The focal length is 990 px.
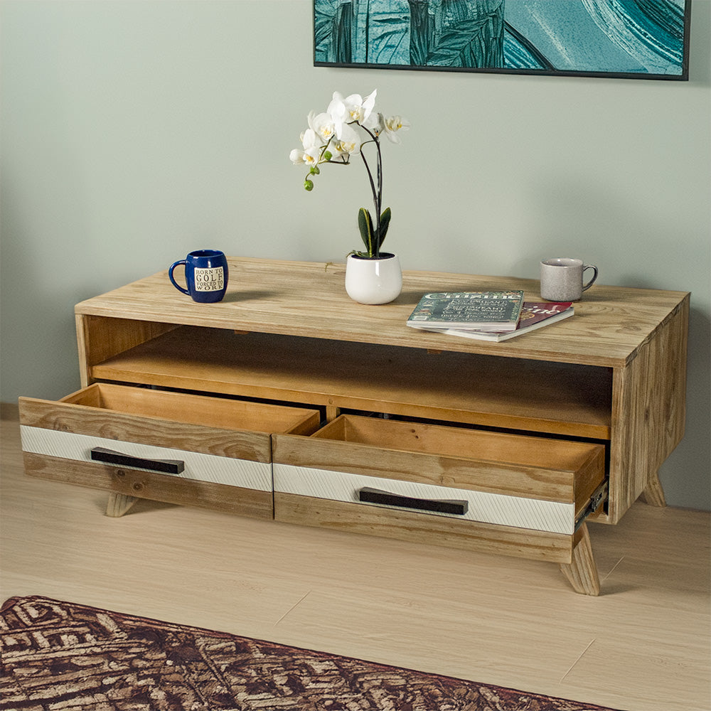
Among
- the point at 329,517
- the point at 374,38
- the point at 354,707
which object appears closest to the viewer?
the point at 354,707

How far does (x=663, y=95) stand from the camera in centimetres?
195

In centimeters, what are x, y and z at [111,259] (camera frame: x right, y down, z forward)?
(-62, -24, 250)

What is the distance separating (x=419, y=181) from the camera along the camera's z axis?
218 cm

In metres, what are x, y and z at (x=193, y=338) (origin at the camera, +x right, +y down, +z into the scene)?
(-0.38, -0.04, 2.33)

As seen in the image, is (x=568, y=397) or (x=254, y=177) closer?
(x=568, y=397)

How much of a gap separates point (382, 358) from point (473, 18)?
74 cm

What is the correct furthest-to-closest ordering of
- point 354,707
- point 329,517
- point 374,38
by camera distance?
point 374,38
point 329,517
point 354,707

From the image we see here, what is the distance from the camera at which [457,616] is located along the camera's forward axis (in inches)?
68.7

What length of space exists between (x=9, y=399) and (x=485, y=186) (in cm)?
146

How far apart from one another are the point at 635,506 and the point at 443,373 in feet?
1.73

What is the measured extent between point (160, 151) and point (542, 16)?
37.6 inches

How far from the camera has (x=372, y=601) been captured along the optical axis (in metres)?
1.79

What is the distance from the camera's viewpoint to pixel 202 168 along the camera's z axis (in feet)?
7.72

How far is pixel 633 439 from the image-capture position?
1.75 m

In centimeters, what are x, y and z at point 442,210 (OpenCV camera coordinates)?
(19, -32, 218)

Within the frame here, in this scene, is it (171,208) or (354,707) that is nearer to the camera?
(354,707)

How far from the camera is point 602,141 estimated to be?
2.02 meters

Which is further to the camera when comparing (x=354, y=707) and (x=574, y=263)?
(x=574, y=263)

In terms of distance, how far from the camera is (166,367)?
2113 millimetres

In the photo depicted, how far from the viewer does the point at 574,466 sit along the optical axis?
5.72 ft

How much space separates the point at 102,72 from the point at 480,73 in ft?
3.05

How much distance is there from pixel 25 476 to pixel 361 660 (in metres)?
1.11
